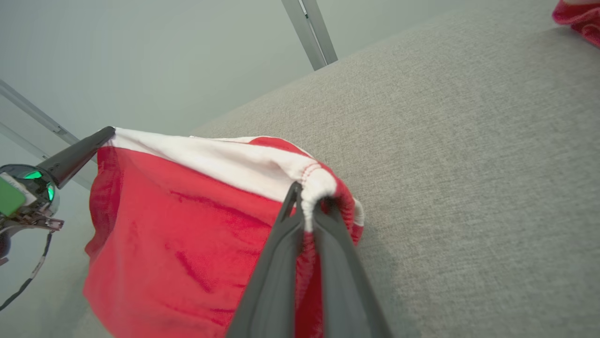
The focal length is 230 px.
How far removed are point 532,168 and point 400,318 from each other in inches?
4.07

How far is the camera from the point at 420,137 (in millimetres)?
161

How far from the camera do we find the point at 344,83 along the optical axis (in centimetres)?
26.5

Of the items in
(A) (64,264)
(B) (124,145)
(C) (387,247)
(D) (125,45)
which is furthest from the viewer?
(D) (125,45)

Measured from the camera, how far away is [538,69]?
0.154 meters

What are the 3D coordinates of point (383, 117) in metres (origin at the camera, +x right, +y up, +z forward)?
(0.070, 0.042, 0.192)

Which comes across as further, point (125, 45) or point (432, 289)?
point (125, 45)

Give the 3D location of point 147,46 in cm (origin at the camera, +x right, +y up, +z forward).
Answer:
(-38.5, 31.1, 57.3)

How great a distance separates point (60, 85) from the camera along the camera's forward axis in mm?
658

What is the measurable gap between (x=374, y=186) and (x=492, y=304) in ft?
0.266

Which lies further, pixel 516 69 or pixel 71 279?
pixel 71 279

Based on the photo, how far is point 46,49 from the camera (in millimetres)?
576

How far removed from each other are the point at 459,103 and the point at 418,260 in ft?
0.395

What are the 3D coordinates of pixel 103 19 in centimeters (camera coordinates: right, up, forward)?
(-46.6, 35.5, 52.1)

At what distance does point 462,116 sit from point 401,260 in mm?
110

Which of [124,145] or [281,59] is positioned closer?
[124,145]

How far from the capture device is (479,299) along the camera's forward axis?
94mm

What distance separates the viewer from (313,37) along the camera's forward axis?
574 millimetres

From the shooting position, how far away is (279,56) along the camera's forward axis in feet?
1.959

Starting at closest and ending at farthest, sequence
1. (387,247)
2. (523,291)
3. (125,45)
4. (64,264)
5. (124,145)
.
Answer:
(523,291) < (387,247) < (124,145) < (64,264) < (125,45)

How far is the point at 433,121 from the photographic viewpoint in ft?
0.541

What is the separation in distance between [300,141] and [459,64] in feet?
0.506

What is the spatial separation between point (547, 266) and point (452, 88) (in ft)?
0.450
